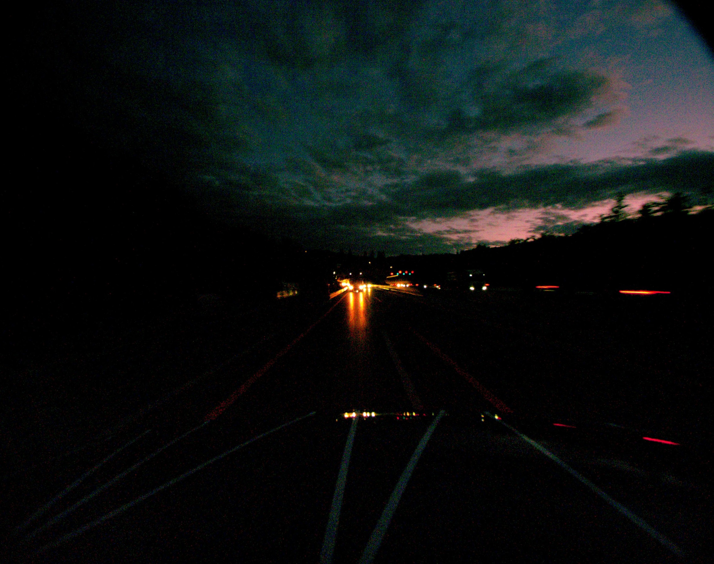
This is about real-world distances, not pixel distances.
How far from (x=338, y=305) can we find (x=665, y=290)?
23.0 m

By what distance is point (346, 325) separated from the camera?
395 inches

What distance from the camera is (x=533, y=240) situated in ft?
226

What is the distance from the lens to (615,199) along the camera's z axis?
44.3m

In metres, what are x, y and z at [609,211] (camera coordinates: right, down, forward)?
(46.30, -13.50, 46.19)

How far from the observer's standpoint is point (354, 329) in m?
9.09

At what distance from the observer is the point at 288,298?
100 feet

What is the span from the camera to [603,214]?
47.5 metres

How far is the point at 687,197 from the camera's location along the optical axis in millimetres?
34155

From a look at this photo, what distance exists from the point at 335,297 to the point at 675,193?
52.1 m

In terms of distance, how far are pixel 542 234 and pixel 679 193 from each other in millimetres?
26381

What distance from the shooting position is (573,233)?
188ft

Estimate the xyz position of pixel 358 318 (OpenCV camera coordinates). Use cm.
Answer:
(2, 158, 1182)

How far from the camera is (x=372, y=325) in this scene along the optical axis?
9.83 m

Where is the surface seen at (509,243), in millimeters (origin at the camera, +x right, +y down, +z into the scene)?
(43536, -11793, 72098)
